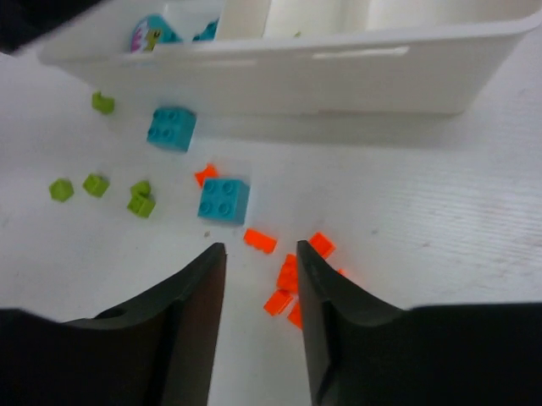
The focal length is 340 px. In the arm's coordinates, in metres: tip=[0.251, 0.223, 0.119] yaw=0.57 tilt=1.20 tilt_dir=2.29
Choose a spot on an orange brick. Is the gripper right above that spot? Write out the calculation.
Orange brick: pixel (281, 298)
Going straight down, the gripper lands at: (314, 269)
Gap right in the picture ≈ -0.020 m
Gap up in the picture ≈ -0.019 m
Picture right, in the arm's axes = (cos(yaw), sin(yaw)) = (cos(0.57), sin(0.57)) = (0.842, 0.540)
Picture up, in the arm's axes = (-sin(yaw), cos(yaw)) = (-0.540, 0.842)
Move = gap right × picture right + gap up × picture up = -0.020 × (0.842, 0.540) + (-0.019) × (-0.540, 0.842) = (-0.007, -0.027) m
New position = tip + move = (0.251, 0.223) + (-0.007, -0.027) = (0.244, 0.196) m
Length of the move = √((-0.007)² + (-0.027)²) = 0.028 m
Lined up (within 0.02 m)? 0.028 ≥ 0.02, so no
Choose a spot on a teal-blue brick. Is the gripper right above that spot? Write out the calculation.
Teal-blue brick: pixel (224, 196)
Going straight down, the gripper lands at: (314, 269)
Gap right in the picture ≈ -0.060 m
Gap up in the picture ≈ 0.054 m
Picture right, in the arm's axes = (cos(yaw), sin(yaw)) = (cos(0.57), sin(0.57)) = (0.842, 0.540)
Picture up, in the arm's axes = (-sin(yaw), cos(yaw)) = (-0.540, 0.842)
Move = gap right × picture right + gap up × picture up = -0.060 × (0.842, 0.540) + 0.054 × (-0.540, 0.842) = (-0.080, 0.013) m
New position = tip + move = (0.251, 0.223) + (-0.080, 0.013) = (0.171, 0.236) m
Length of the move = √((-0.080)² + 0.013²) = 0.081 m
Lined up (within 0.02 m)? 0.081 ≥ 0.02, so no
